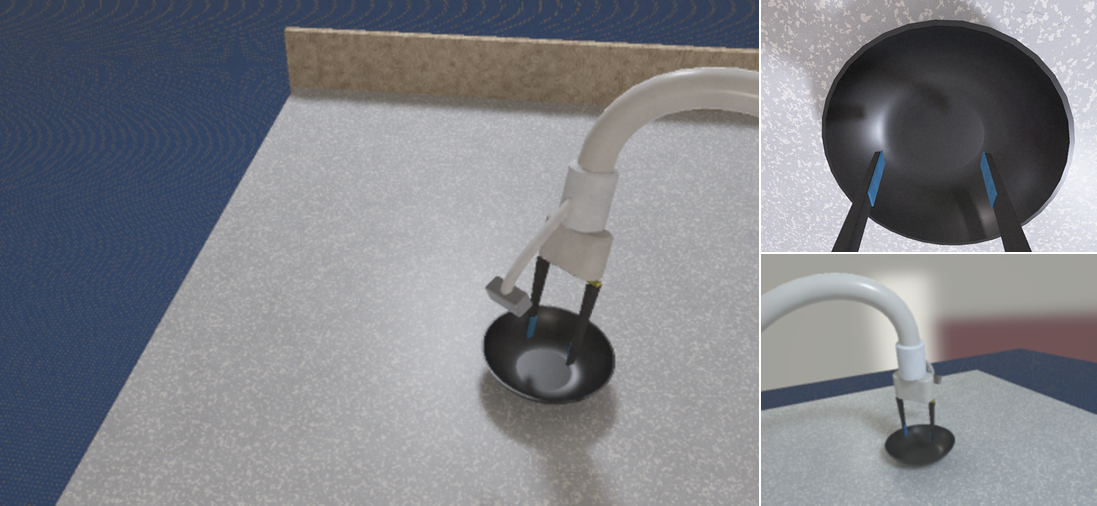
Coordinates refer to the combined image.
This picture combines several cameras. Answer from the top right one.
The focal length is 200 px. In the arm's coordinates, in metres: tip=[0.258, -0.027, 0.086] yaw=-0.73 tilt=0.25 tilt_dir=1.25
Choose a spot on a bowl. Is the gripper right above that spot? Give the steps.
Bowl: at (946, 128)
Spot straight below the gripper: (937, 132)
Offset right in the image ≈ 0.008 m
Offset up in the image ≈ 0.005 m
Image right, in the arm's axes = (cos(yaw), sin(yaw)) = (cos(-0.73), sin(-0.73)) = (0.745, -0.667)
Image up, in the arm's axes = (-sin(yaw), cos(yaw)) = (0.667, 0.745)
Move = offset right × image right + offset up × image up = 0.008 × (0.745, -0.667) + 0.005 × (0.667, 0.745) = (0.009, -0.002) m
Target = tip + move = (0.258, -0.027) + (0.009, -0.002) = (0.267, -0.029) m
Distance to move = √(0.009² + (-0.002)²) = 0.009 m
Lined up (within 0.02 m)? 0.009 < 0.02, so yes
